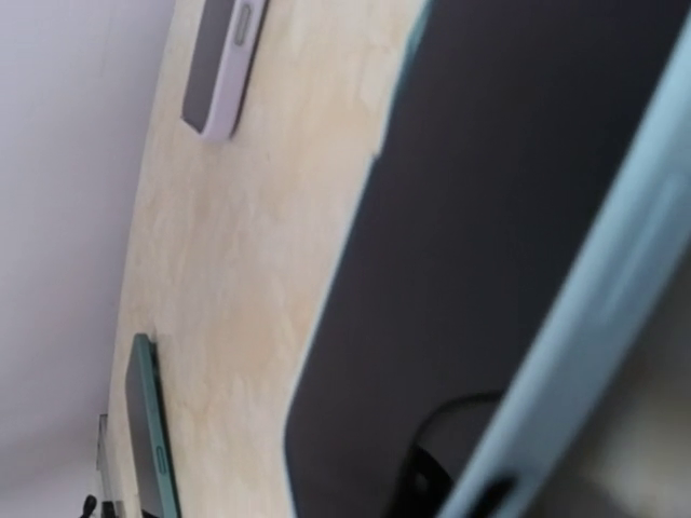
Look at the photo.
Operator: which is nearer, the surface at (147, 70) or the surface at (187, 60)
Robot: The surface at (187, 60)
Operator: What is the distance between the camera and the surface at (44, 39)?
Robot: 42.5 cm
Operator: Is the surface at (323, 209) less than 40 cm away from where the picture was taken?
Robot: Yes
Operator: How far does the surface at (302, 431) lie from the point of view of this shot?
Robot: 13.0 cm
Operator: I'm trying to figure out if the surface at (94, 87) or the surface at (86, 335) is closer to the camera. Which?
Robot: The surface at (94, 87)
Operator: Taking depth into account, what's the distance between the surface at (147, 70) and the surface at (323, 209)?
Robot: 39.7 cm
